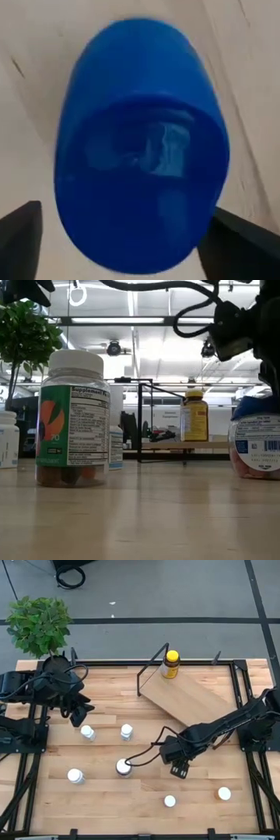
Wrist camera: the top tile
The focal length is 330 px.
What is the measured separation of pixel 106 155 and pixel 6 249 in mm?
30

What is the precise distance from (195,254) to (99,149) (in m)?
0.135

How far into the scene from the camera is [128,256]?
77 mm

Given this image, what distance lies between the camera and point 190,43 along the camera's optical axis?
0.154 meters

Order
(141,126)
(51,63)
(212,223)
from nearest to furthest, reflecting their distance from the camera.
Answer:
(141,126) → (212,223) → (51,63)

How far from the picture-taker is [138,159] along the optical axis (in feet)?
0.230

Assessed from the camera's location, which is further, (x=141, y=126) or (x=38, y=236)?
(x=38, y=236)

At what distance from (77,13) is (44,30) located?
1.7cm

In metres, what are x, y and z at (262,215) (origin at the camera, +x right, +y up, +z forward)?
(0.063, -0.040, 0.182)

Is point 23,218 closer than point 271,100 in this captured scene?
Yes

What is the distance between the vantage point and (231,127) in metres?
0.168

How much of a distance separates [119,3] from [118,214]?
0.106 meters

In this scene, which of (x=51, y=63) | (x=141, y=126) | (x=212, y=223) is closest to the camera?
(x=141, y=126)

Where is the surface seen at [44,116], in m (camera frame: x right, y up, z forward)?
(-0.046, 0.011, 0.155)

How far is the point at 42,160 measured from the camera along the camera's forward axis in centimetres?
16.0

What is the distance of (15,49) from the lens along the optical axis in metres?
0.146

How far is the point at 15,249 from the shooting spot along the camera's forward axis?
2.86 inches

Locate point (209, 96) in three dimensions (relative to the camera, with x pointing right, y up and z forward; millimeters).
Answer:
(15, 10, 80)

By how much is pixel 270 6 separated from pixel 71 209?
0.133 m

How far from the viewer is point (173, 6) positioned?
151mm

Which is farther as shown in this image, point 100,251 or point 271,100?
point 271,100

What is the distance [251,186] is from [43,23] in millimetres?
129

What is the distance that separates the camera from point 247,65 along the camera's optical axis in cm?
16.2
